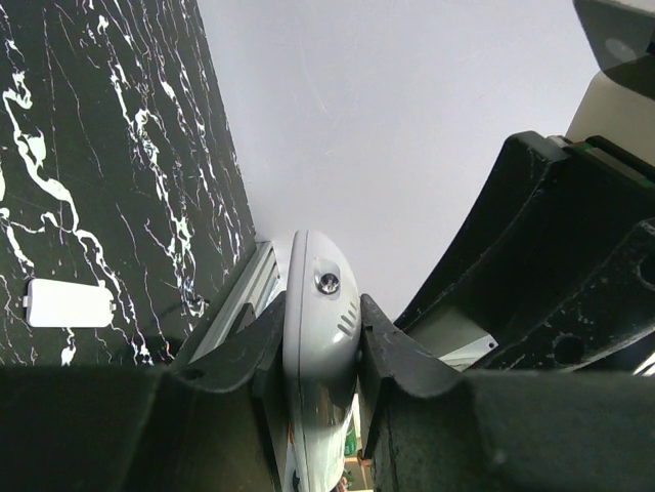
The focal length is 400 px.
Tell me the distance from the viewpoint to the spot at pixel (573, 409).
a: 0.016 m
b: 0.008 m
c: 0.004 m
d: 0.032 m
d

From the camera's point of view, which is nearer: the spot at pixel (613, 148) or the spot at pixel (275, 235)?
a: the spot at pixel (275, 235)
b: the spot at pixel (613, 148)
b

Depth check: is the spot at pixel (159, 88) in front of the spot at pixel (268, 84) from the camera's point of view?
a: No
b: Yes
b

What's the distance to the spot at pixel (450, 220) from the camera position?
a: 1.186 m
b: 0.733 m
b

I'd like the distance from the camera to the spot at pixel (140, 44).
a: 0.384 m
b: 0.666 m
a

